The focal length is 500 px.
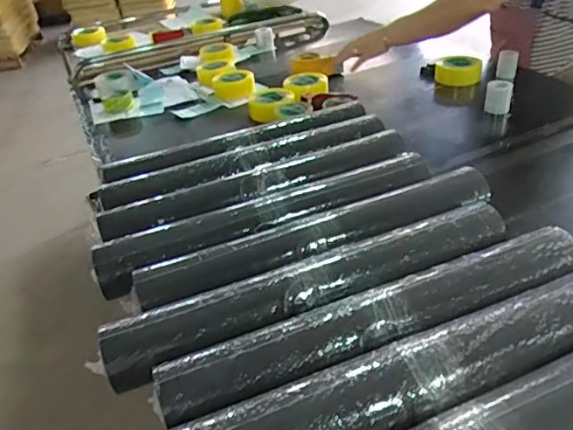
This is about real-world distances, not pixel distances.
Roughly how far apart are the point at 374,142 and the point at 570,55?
2.595 ft

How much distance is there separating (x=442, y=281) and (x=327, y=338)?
178 mm

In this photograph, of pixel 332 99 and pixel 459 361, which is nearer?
pixel 459 361

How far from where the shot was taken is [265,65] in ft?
5.931

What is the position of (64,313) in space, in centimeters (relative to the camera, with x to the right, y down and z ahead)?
(-80.8, 35.7, 180.7)

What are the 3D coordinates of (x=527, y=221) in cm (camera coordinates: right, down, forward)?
(43.0, 1.2, 88.9)

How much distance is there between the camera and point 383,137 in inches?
38.64

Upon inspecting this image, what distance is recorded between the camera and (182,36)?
1727mm

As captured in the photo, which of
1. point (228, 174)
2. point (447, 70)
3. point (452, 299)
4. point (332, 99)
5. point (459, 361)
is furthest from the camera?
point (447, 70)

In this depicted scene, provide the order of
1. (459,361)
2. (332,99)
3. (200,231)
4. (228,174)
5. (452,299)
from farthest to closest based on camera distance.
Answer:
(332,99) > (228,174) > (200,231) > (452,299) > (459,361)

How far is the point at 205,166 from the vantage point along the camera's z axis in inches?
37.64

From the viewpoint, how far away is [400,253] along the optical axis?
28.59 inches

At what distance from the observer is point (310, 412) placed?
1.696 feet

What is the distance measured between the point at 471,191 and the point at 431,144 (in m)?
0.323

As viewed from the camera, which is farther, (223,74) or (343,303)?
(223,74)

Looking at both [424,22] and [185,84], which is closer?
[424,22]

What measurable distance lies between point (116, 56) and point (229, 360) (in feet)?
4.311

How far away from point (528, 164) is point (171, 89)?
38.28 inches

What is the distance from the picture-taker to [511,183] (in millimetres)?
1016

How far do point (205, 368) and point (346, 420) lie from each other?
17.0 cm

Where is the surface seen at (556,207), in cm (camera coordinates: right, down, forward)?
(50.1, -1.4, 92.1)

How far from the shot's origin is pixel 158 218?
84.1 cm

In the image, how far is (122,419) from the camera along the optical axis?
4.606ft
